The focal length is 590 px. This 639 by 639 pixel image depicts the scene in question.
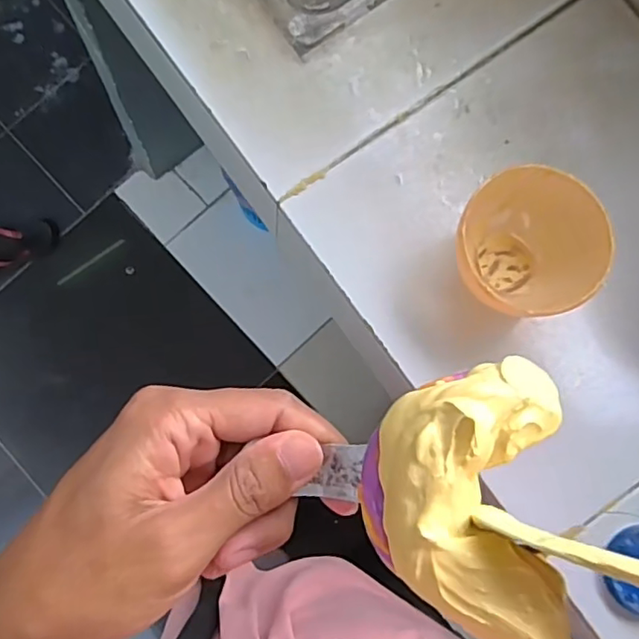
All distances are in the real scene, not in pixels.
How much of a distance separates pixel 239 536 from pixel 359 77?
53.1 centimetres

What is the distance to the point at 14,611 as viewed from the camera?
164 mm

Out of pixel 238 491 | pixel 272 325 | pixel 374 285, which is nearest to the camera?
pixel 238 491

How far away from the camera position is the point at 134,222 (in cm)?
139.8

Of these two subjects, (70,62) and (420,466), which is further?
(70,62)

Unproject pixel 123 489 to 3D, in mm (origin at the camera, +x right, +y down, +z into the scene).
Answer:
(-61, 53, 174)

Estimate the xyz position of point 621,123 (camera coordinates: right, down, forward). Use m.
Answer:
(0.287, -0.185, 0.628)

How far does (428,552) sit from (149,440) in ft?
0.299

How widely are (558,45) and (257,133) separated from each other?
30.1 cm

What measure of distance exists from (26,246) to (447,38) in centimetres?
110.4

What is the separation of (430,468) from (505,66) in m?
0.570

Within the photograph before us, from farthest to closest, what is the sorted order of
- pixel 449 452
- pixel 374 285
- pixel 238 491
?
pixel 374 285 > pixel 238 491 > pixel 449 452

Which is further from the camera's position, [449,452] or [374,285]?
[374,285]

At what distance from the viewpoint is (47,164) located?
141.0cm

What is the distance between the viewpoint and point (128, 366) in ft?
4.635

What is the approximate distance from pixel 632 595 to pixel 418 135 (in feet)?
1.507

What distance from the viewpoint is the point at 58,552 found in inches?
6.66

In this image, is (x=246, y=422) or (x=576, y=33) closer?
(x=246, y=422)

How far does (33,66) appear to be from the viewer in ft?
4.756

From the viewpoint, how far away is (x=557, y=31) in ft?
2.063

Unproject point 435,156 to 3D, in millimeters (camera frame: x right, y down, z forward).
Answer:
(109, -155, 607)

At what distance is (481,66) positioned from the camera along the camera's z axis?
0.626 meters

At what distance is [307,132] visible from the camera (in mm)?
599
